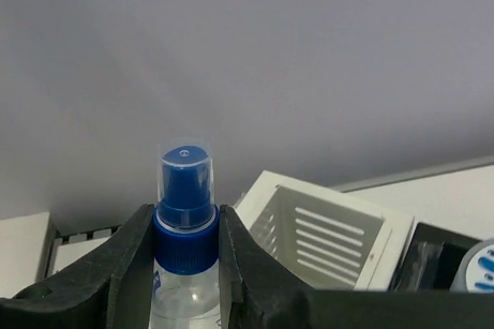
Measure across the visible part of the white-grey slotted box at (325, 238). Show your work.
Actual span ≈ 10.4 cm
Edges: (237, 209), (398, 263)
Span in the image = √((398 − 237)² + (263 − 209)²) = 170 px
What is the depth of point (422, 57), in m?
0.412
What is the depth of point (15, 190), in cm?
46.9
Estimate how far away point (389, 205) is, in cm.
43.0
